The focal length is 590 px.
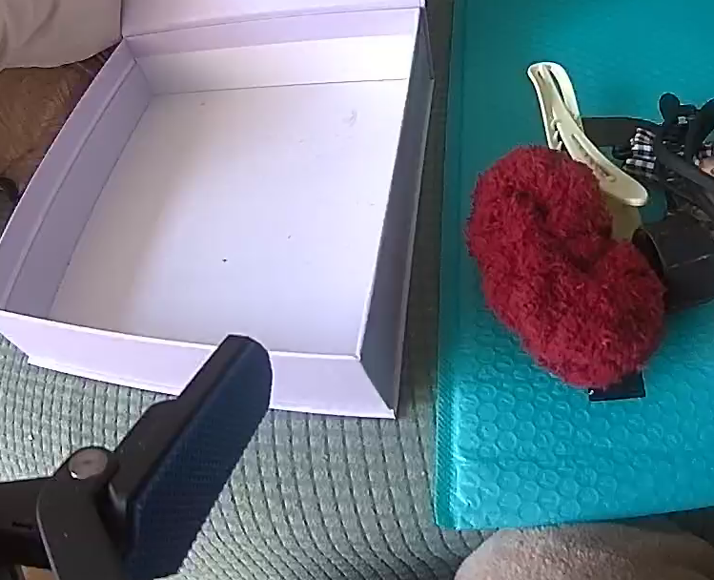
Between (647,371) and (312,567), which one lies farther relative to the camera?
(312,567)

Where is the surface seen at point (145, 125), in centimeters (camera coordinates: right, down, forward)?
(-16.1, -11.1, 40.3)

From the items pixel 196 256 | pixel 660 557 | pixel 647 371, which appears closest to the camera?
pixel 660 557

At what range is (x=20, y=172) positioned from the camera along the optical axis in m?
0.396

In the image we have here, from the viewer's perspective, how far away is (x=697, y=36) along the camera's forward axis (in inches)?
13.23

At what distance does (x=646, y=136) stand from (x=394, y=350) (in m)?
0.174

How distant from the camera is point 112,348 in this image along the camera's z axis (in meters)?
0.258

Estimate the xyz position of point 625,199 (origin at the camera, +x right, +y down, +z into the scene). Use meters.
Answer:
(0.121, -0.039, 0.245)

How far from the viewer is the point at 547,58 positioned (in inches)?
13.87

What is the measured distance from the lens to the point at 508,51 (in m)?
0.364

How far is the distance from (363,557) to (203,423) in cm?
19.4

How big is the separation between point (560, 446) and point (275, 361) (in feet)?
0.389

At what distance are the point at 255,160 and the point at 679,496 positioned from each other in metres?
0.296

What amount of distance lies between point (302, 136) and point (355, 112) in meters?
0.037

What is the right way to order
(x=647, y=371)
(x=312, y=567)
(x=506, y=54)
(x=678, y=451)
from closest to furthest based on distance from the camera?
(x=678, y=451)
(x=647, y=371)
(x=312, y=567)
(x=506, y=54)

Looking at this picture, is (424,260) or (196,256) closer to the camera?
(424,260)

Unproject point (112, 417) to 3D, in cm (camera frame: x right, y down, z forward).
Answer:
(-13.3, 7.2, 29.2)

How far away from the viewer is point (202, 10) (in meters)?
0.358

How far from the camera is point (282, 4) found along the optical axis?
34.2 cm

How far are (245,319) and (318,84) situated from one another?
0.577 ft

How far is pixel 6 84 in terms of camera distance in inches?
14.66

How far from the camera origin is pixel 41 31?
0.324 meters

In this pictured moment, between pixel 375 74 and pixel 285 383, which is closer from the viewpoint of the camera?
pixel 285 383
